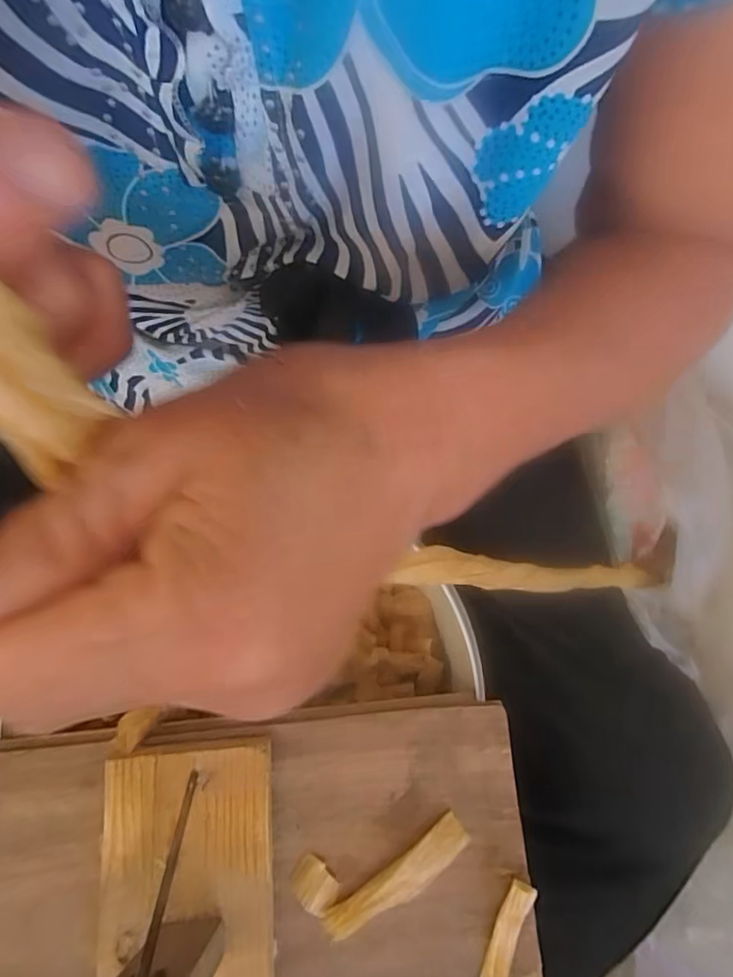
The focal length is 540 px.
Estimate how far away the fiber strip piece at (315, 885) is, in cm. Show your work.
Edge pixels: (299, 860), (331, 906)
Actual span: about 3.1 cm
Span in the image = sqrt((331 - 299)^2 + (906 - 860)^2) = 56 px
Distance = focal length * actual span / span in the image = 540 * 3.1 / 56 = 29.9 cm
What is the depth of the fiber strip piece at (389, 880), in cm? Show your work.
Edge pixels: (331, 937), (464, 827)
Actual span: about 9.6 cm
Span in the image = sqrt((464 - 331)^2 + (937 - 827)^2) = 173 px
Distance = focal length * actual span / span in the image = 540 * 9.6 / 173 = 30.0 cm
